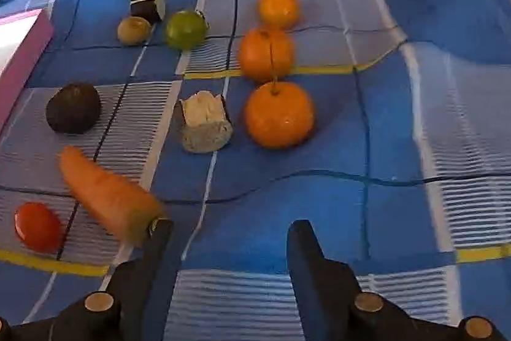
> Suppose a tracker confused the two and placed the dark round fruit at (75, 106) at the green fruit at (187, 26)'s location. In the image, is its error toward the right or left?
right
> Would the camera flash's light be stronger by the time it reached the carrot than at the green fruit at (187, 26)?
yes
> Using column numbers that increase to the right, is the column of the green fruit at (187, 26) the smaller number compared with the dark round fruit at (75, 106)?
no
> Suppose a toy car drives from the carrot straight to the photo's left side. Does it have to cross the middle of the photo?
no
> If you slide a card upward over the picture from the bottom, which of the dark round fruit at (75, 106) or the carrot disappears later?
the dark round fruit
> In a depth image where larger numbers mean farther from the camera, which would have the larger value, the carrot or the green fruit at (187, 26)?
the green fruit
